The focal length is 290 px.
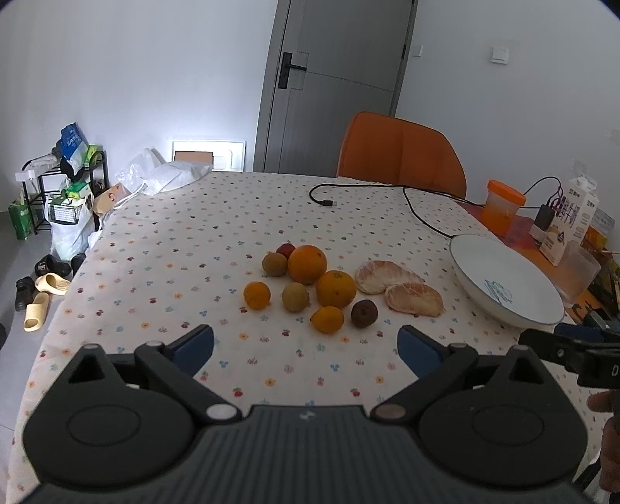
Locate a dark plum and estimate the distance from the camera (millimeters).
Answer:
(364, 313), 262 millimeters

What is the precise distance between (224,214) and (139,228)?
128 millimetres

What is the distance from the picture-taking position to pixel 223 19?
118.7 cm

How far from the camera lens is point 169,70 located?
4.226ft

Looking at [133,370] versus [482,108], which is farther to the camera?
[482,108]

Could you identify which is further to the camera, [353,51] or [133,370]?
[353,51]

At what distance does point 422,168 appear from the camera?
0.892 meters

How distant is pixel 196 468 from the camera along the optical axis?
0.040 m

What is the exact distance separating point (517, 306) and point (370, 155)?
63.0 centimetres

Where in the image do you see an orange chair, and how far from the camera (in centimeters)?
(399, 151), 87.6 centimeters

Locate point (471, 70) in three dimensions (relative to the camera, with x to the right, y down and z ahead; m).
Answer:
(0.809, -0.925, 1.022)

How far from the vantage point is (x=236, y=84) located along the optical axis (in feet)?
4.771

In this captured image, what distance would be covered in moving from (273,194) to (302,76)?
4.603 ft

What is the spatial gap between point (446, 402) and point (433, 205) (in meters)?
0.631

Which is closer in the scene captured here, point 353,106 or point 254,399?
point 254,399

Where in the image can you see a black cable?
(389, 186)

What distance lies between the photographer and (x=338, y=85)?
1570mm

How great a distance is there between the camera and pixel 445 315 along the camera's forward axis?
30.3cm

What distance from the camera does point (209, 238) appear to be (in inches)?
13.92

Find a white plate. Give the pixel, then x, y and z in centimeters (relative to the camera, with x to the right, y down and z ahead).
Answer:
[503, 282], at (30.7, 3.8, 37.5)

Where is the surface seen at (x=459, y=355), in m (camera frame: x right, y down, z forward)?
(0.051, 0.032, 0.083)
